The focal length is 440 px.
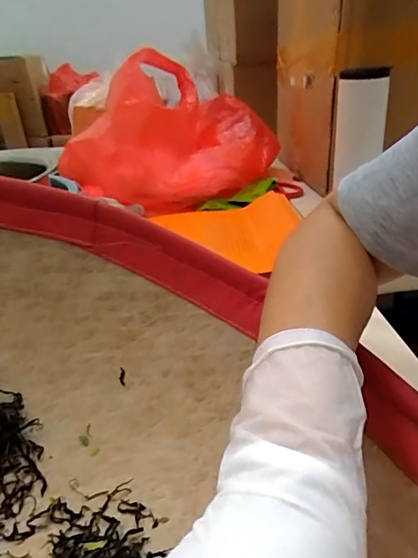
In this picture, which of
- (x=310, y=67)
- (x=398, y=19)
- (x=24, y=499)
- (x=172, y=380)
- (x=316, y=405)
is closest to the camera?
(x=316, y=405)

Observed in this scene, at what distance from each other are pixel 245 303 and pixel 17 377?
0.201 m

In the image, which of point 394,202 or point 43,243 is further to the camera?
point 43,243

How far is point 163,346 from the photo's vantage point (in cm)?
37.6

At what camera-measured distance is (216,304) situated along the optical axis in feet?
1.236

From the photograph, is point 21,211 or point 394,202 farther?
point 21,211

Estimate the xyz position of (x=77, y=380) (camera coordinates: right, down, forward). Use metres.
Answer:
(-0.110, 0.085, 0.371)

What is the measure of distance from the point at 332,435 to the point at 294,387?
3.0cm

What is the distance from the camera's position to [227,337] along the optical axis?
37.1cm

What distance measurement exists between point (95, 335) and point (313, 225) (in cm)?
20.6

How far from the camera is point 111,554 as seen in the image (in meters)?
0.267

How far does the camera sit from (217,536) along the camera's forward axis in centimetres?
15.9

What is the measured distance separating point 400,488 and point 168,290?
22.5 cm

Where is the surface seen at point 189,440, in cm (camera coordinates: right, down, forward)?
(-1.5, 12.2, 33.4)

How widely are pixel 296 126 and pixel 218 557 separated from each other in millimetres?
878

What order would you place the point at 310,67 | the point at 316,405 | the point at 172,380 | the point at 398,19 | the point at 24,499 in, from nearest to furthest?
the point at 316,405, the point at 24,499, the point at 172,380, the point at 398,19, the point at 310,67

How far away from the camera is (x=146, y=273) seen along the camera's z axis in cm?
38.9

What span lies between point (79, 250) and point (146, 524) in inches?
8.81

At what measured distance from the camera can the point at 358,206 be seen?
0.979 feet

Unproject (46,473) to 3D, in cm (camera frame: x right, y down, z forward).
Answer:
(-11.9, 14.2, 32.3)

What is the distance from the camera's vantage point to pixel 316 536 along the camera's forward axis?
15.0cm

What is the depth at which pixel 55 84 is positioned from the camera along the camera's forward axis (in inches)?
90.48

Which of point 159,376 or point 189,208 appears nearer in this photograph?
point 159,376
